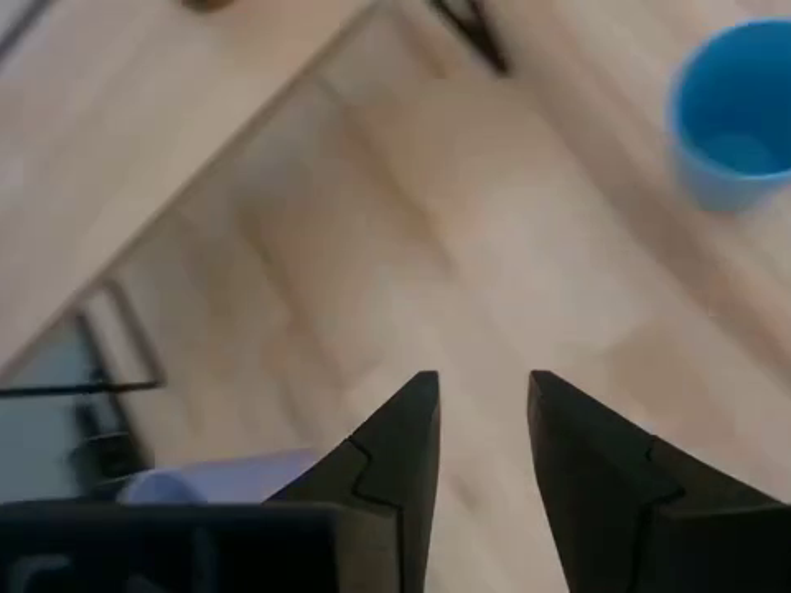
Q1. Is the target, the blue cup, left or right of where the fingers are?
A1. right

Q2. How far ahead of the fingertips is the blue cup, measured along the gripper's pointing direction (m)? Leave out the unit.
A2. 0.224

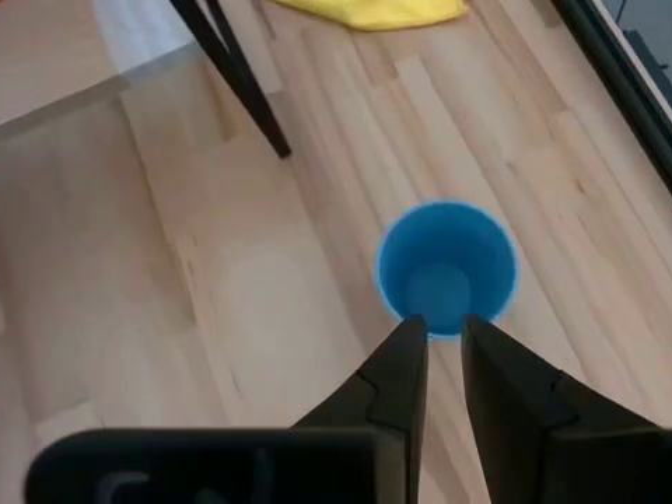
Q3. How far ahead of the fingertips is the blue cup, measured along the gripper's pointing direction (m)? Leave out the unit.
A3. 0.234

